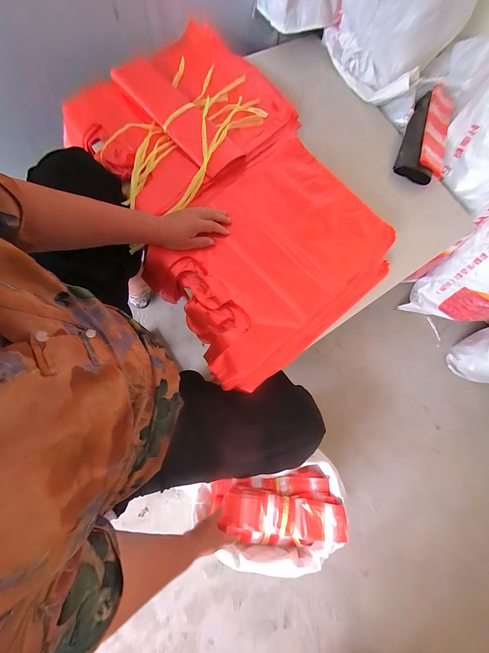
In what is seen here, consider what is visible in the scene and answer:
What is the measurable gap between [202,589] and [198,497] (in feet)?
1.361

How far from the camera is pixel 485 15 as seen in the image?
725mm

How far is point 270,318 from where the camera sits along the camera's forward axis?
504 mm

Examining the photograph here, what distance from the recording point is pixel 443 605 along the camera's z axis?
0.835 metres

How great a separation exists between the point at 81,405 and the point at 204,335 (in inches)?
11.51

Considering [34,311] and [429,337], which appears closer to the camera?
[34,311]

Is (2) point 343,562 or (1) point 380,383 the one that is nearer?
(2) point 343,562

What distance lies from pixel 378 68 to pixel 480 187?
45.2 centimetres

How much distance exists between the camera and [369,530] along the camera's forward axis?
89.2 cm

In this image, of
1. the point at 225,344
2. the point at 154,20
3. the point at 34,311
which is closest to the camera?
the point at 34,311

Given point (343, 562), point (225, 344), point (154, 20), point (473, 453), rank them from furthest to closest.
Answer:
point (473, 453)
point (343, 562)
point (154, 20)
point (225, 344)

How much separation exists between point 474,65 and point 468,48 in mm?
68

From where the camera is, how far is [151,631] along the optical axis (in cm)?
70.4

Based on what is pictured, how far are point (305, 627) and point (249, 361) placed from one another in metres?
0.916

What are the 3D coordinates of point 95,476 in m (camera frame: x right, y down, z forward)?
(-0.130, 0.131, 0.205)

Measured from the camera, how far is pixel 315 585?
77.1 cm

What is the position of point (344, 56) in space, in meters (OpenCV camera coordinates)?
(0.294, -0.793, 0.687)

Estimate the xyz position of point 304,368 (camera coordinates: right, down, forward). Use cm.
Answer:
(23.1, 15.9, 89.8)

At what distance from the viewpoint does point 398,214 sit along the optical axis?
2.478 ft

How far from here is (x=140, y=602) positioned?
355mm

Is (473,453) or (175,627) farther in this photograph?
(473,453)

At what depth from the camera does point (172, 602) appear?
715mm

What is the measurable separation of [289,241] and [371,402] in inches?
31.85
